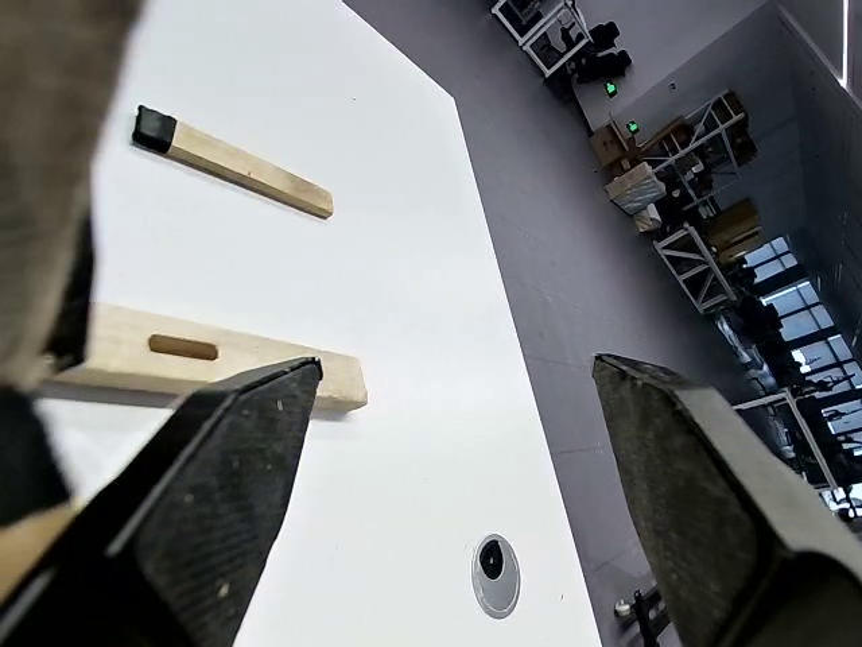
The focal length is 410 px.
Camera-to-slotted leg at pixel <202, 353> range?
(a) 21.6 centimeters
(b) 46.6 centimeters
Answer: (a) 21.6 centimeters
Can you tell whether the short black-tipped crossbar at pixel <230, 166> is broader than 1 centimeter?
(a) Yes
(b) No
Answer: (a) Yes
